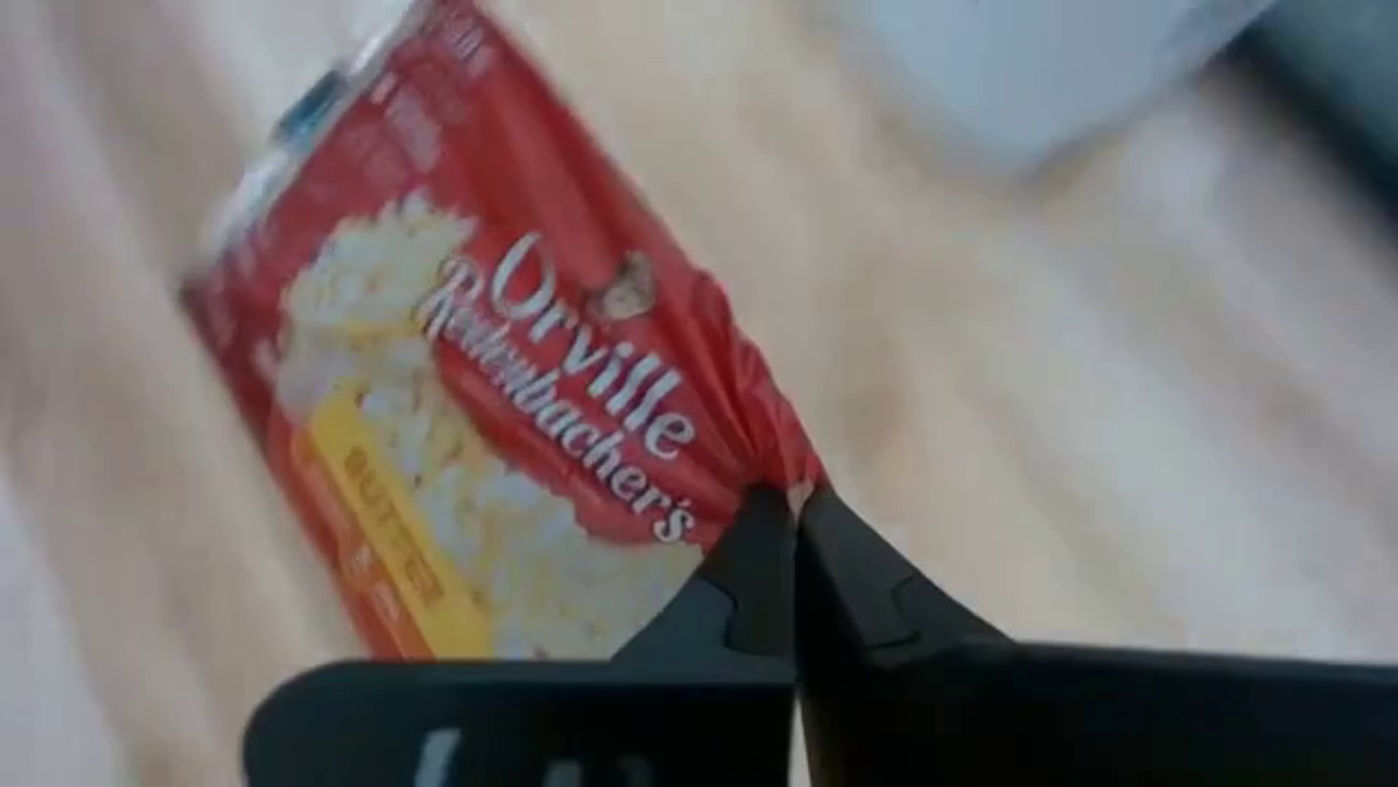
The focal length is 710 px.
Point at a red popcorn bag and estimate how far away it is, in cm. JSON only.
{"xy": [520, 416], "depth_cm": 12.1}
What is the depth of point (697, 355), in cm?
11.4
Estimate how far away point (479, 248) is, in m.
0.128
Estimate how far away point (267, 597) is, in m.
0.158
